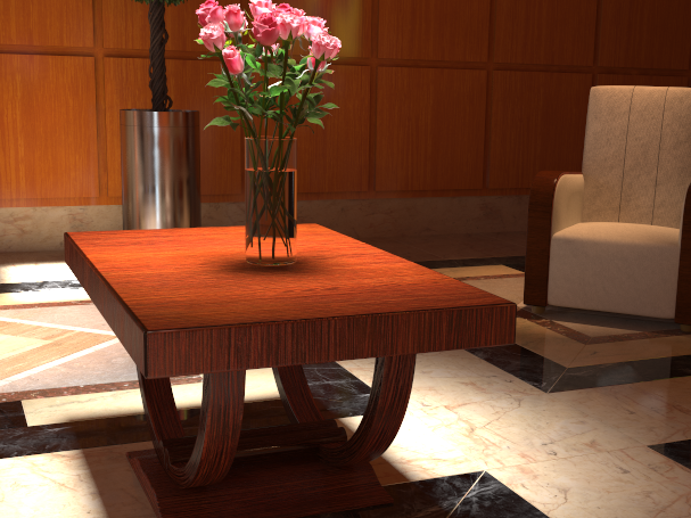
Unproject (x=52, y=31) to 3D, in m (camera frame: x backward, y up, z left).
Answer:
(-5.42, 1.19, 1.53)

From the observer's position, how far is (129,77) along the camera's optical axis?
5.60 metres

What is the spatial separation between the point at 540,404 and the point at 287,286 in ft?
4.10

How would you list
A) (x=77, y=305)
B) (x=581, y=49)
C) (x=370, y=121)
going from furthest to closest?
1. (x=581, y=49)
2. (x=370, y=121)
3. (x=77, y=305)

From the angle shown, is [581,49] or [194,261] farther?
[581,49]

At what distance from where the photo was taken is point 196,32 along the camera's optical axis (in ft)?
18.7

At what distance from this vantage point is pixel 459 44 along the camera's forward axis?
628 cm

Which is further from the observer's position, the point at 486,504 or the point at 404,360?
the point at 486,504

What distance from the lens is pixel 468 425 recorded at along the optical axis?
2.85 m

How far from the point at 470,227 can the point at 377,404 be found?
4568 millimetres

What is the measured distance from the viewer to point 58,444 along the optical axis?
268cm

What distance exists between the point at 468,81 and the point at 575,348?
3.01 m

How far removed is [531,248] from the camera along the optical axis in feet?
13.7

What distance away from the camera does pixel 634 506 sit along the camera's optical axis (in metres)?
2.30

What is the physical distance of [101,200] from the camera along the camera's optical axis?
567 centimetres

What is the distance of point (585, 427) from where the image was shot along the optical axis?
284 cm

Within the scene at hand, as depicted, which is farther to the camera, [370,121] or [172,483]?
[370,121]

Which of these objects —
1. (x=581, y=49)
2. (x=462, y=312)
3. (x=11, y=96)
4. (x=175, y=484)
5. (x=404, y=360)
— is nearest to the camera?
(x=462, y=312)

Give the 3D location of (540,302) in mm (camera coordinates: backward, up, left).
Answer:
(-4202, -182, -819)

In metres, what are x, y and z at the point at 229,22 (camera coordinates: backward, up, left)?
(-2.23, 0.52, 0.25)

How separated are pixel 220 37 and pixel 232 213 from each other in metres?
3.88

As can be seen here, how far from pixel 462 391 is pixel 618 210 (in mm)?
1597

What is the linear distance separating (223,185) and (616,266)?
2626mm
